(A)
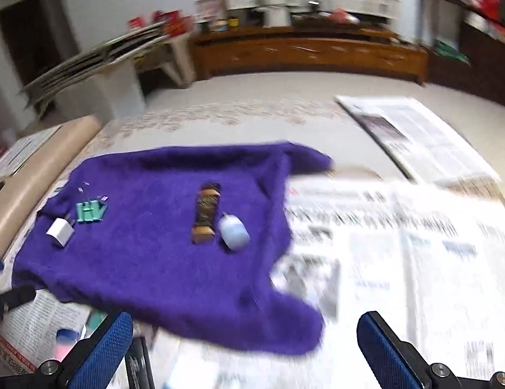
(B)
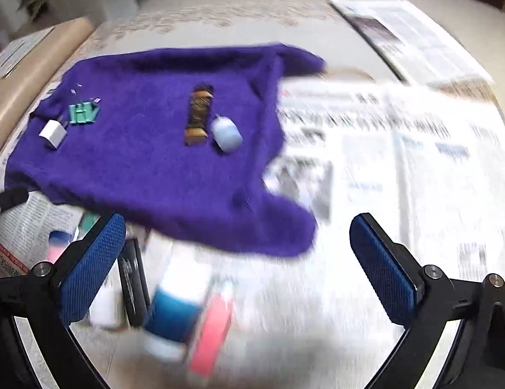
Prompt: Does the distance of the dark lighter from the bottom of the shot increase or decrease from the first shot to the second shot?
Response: Increase

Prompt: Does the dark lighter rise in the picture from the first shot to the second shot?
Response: Yes

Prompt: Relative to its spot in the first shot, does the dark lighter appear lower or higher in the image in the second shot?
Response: Higher

